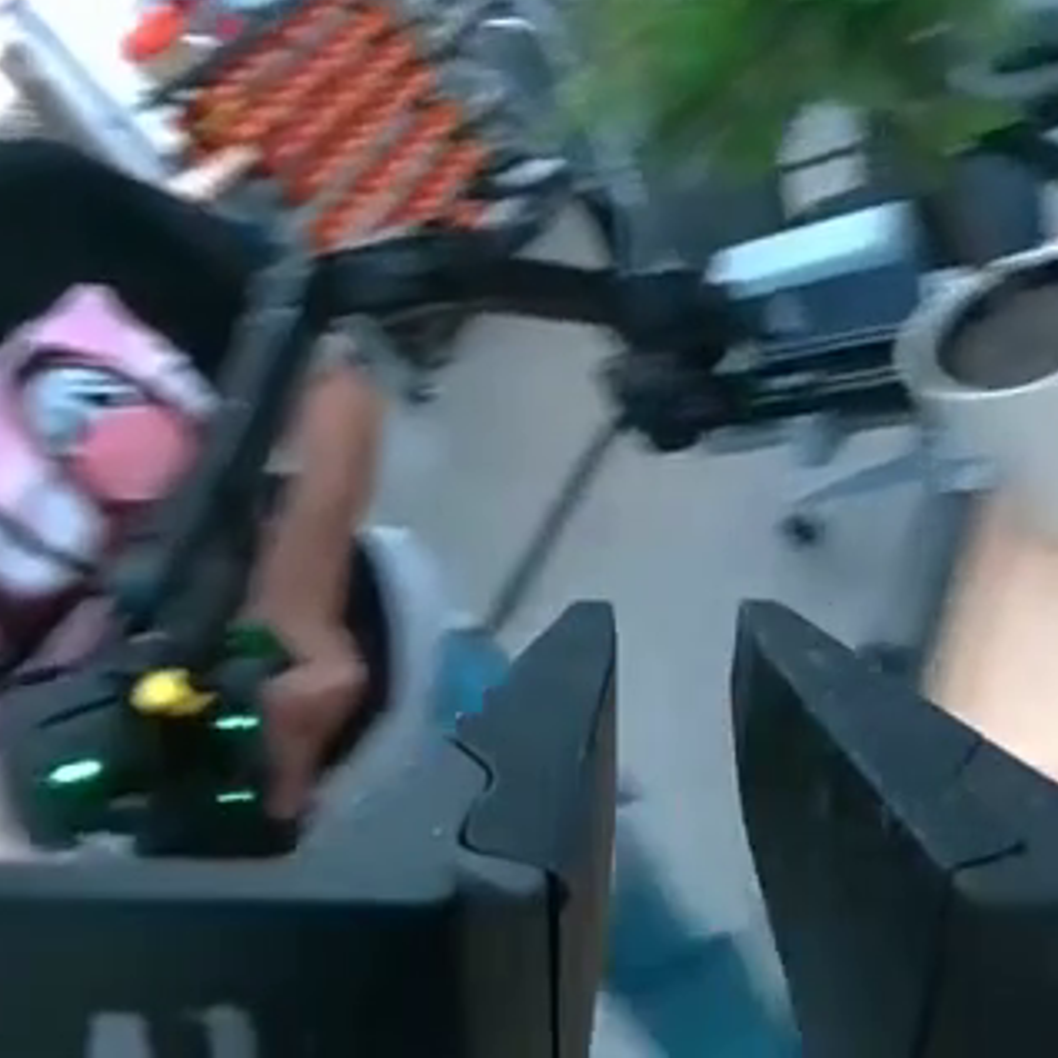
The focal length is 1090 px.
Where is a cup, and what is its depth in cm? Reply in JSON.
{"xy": [1033, 347], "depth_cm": 62.3}
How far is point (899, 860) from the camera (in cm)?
6.5
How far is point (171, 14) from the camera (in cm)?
336.6
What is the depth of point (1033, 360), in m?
0.62
